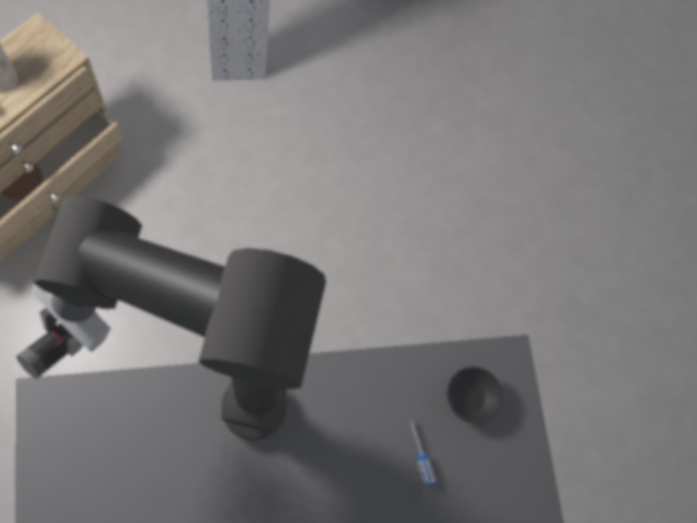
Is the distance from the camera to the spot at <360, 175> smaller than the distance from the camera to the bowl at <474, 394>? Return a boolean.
false
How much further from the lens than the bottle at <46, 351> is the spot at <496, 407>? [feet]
1.2 feet
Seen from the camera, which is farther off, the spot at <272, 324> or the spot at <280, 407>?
the spot at <280, 407>
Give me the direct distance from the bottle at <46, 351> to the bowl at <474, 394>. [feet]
2.6 feet
